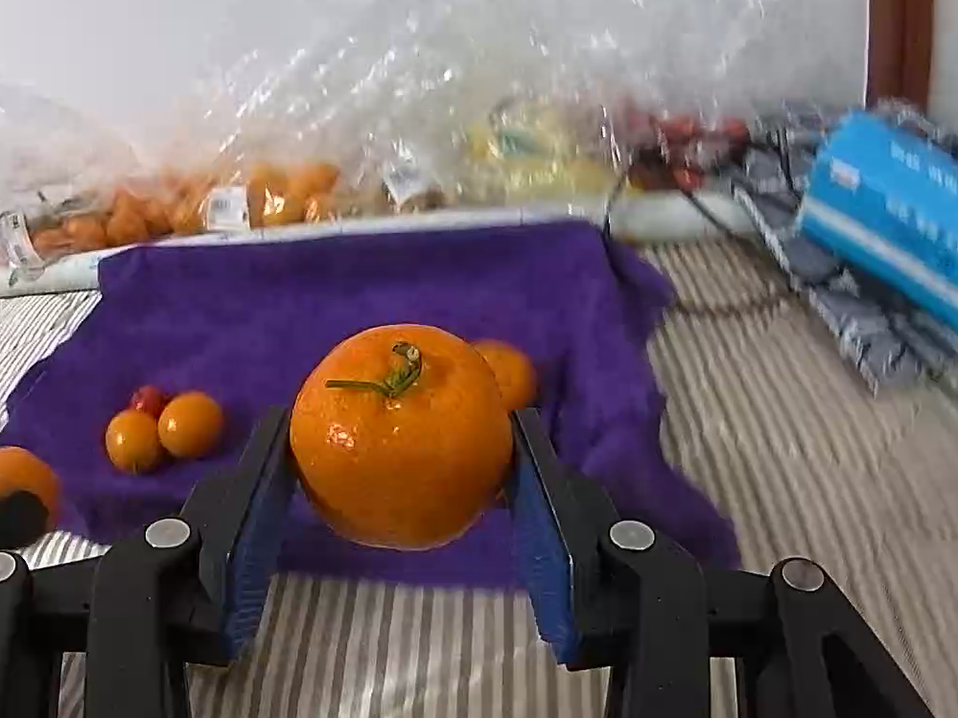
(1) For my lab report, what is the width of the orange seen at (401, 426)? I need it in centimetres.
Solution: approximately 4.0 centimetres
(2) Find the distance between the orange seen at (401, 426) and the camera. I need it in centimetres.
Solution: approximately 9.9 centimetres
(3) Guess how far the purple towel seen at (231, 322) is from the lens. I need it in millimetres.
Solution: approximately 380 millimetres
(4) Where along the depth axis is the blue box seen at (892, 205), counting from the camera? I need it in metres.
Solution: approximately 0.233 metres
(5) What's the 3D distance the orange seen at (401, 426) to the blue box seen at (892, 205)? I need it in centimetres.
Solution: approximately 30.3 centimetres
